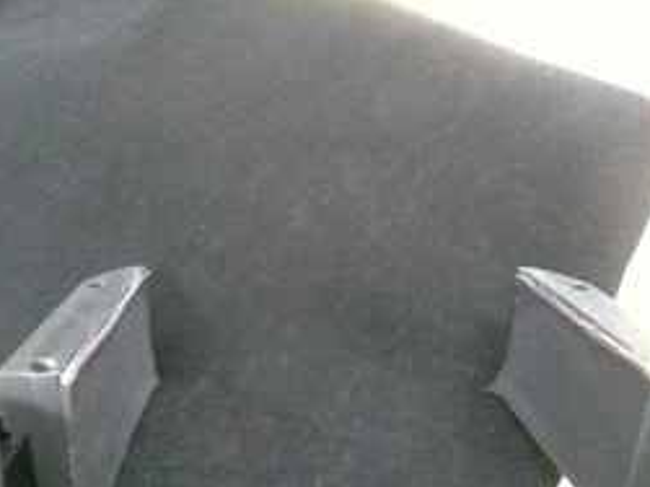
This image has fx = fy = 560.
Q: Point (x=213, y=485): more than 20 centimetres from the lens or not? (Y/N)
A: N
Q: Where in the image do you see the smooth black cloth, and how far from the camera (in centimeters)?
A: (x=247, y=151), 13.1 centimetres
